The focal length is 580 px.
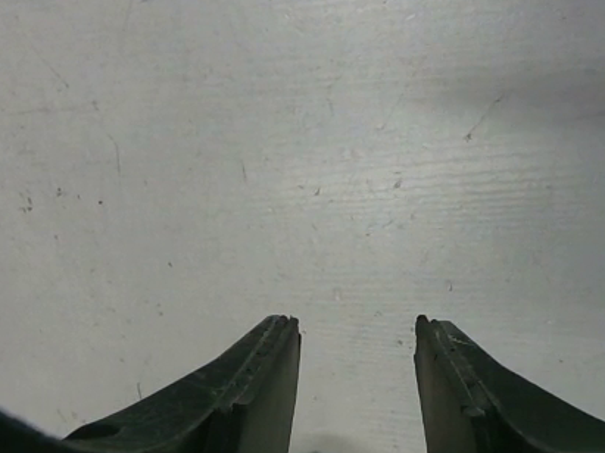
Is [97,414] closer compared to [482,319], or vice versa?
[482,319]

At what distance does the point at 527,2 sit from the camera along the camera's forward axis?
0.641 feet

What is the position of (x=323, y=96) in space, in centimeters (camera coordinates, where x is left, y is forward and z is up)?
(-0.9, 23.9, 5.4)

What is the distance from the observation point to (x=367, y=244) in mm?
260

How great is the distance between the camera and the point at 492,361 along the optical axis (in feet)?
0.330

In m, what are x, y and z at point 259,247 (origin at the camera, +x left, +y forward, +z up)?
(0.020, 0.282, -0.010)

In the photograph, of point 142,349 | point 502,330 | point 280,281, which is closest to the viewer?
point 502,330

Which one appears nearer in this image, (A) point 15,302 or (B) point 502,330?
(B) point 502,330

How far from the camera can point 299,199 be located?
0.862 ft

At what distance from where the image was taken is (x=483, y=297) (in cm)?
24.9

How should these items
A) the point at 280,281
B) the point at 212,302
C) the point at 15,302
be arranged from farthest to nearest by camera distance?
the point at 15,302, the point at 212,302, the point at 280,281

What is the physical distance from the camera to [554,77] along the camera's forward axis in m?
0.202

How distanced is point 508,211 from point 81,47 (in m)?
0.204

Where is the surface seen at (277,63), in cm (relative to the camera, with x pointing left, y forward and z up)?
(1.0, 24.0, 6.7)

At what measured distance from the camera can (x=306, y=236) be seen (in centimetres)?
27.0

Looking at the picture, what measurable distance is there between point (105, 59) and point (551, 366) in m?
0.245

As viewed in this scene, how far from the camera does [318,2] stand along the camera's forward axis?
22.3 cm

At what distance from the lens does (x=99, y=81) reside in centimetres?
27.7

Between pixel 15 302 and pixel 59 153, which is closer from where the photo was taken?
pixel 59 153

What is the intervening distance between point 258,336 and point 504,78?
144 mm

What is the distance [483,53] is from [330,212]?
3.73 inches

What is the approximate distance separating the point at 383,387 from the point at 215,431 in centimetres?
23.0

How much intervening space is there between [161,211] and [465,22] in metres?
0.171
